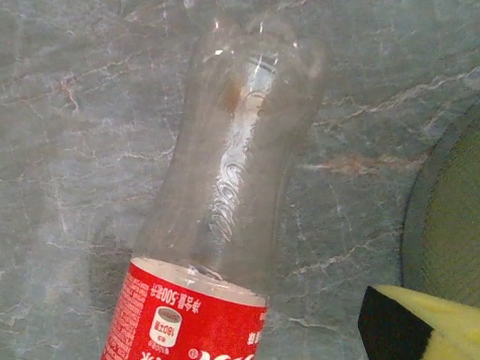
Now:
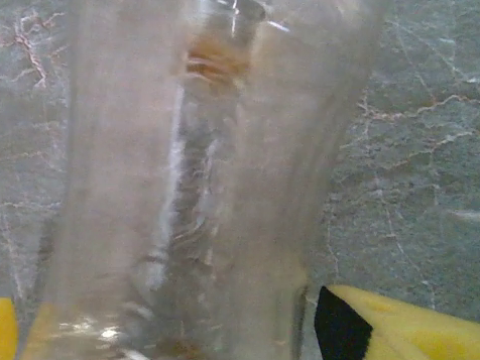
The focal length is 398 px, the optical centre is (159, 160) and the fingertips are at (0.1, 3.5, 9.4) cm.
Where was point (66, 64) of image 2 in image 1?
[89, 99]
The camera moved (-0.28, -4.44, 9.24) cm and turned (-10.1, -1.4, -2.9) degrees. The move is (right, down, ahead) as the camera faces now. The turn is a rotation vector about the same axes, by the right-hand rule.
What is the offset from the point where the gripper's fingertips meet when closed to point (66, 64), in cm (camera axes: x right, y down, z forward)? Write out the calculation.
Same point in image 1: (89, 99)
Lens distortion: small
With the camera's turn undone = (89, 99) rotated by (10.1, 1.4, 2.9) degrees = (101, 21)
Disparity in y = 21 - 64 = -43 px
Pixels from centre = 21 - 160 = -139 px
Depth = (focal length * move down - pixels from centre * move ahead) / disparity = (398 * (-4.44) - (-139) * 9.24) / (-43) = (-1767.12 - (-1284.36)) / (-43) = -482.76 / (-43) = 11.2 cm
Right of the camera = (x - centre x) * depth / focal length = (66 - 159) * 11.2 / 398 = -2.6 cm
Down from the camera = (y - centre y) * depth / focal length = (64 - 160) * 11.2 / 398 = -2.7 cm
From the fingertips = (right, down, depth) - fingertips = (-2.6, -2.7, 11.2) - (0.1, 3.5, 9.4) = (-2.7, -6.2, 1.8) cm
Would the fingertips close on that exact spot? no
